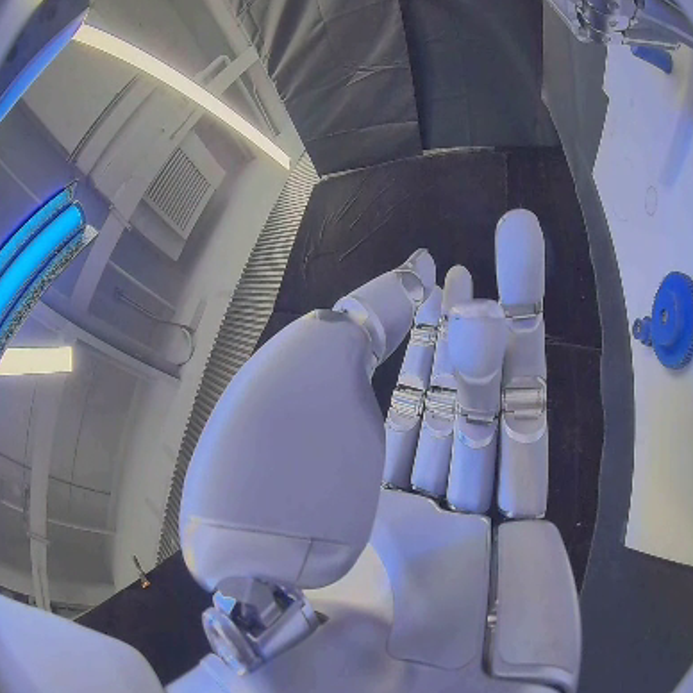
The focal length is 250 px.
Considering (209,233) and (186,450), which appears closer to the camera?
(186,450)

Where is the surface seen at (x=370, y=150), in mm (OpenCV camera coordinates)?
(113, -803, 1087)

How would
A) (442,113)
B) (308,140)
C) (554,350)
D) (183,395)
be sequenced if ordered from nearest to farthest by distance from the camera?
1. (554,350)
2. (442,113)
3. (308,140)
4. (183,395)

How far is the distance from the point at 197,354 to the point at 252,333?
0.652 m

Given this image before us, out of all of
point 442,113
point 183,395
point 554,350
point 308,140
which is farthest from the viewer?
point 183,395

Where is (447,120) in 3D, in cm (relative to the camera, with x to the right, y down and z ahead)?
(44.8, -83.5, 86.9)

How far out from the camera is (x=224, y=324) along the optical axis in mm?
1424

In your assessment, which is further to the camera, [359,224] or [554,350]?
[359,224]

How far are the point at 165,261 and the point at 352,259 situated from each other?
1.526m

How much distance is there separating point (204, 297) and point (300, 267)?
3.127 ft

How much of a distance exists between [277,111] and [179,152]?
3.401 ft

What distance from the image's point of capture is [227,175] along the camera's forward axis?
70.41 inches

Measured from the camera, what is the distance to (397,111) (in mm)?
886

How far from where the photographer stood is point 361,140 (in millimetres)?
1053

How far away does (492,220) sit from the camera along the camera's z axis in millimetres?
778

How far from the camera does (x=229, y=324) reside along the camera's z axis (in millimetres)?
1394

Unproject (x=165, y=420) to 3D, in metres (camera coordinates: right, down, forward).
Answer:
(-1.309, 0.421, 1.445)

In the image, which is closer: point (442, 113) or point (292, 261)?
point (442, 113)

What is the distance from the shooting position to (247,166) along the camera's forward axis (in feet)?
6.313

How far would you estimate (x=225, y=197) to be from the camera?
70.99 inches

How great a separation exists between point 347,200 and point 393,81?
518 millimetres

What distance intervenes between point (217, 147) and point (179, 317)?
1.177 meters

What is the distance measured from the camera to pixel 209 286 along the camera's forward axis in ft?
5.415
